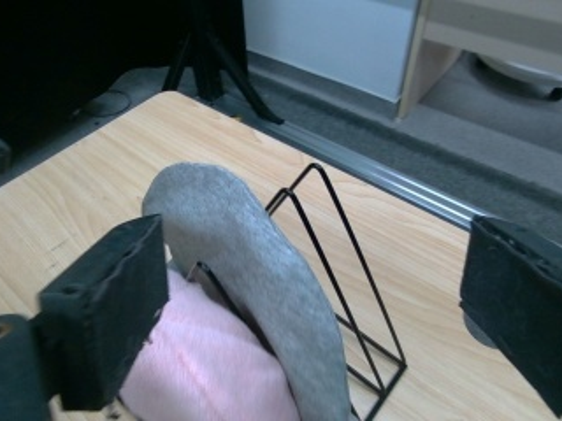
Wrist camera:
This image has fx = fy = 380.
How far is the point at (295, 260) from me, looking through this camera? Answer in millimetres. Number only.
179
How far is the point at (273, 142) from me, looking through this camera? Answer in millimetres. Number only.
516
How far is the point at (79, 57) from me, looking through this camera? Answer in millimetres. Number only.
1430
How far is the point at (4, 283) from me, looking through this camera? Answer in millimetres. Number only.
392
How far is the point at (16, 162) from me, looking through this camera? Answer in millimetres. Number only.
1424
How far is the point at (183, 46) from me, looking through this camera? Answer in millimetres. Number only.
1422
